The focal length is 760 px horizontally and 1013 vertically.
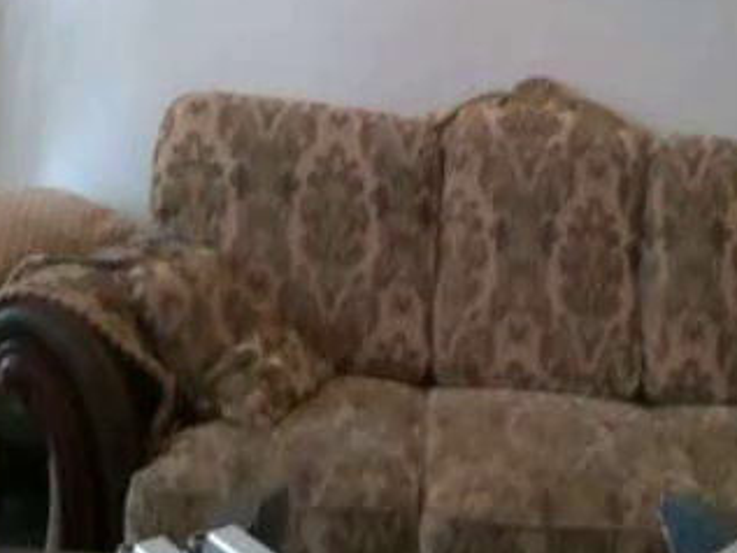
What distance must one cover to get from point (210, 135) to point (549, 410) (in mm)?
1036

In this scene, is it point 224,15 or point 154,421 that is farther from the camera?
point 224,15

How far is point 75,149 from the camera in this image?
95.21 inches

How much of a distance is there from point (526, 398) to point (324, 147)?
0.73m

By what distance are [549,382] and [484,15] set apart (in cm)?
86.6

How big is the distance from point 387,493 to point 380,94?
3.757 ft

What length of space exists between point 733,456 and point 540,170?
2.394 feet

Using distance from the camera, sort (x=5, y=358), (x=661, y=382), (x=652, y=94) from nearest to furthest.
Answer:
(x=5, y=358) < (x=661, y=382) < (x=652, y=94)

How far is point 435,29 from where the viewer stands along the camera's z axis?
227.7 cm

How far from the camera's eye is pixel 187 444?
151.9 cm

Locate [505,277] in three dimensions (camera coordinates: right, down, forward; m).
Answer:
(0.369, 0.000, 1.989)

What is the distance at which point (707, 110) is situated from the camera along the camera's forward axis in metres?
2.22

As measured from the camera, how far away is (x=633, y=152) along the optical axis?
2005 mm

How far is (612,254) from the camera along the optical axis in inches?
77.77

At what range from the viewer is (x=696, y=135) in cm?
202.2

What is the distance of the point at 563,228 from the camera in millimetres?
1986

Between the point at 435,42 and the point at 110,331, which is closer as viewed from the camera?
the point at 110,331

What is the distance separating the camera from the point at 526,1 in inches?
88.31

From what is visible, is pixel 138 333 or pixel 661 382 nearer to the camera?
pixel 138 333

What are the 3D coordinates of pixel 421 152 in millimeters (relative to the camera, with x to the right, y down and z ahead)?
(150, -255, 2039)

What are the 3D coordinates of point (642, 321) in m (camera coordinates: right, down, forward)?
(0.732, 0.089, 1.958)

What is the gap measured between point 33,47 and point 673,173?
192.2 centimetres

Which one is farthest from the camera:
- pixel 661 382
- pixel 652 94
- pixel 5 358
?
pixel 652 94
